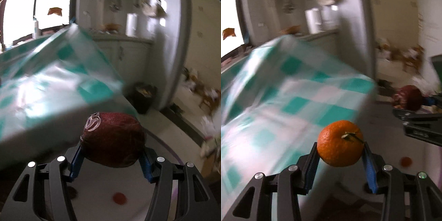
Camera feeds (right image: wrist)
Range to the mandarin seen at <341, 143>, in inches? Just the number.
3.7
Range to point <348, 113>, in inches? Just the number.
8.3
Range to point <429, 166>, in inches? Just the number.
10.0
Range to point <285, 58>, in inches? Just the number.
13.2
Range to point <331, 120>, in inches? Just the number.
8.2
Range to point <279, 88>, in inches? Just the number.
12.7
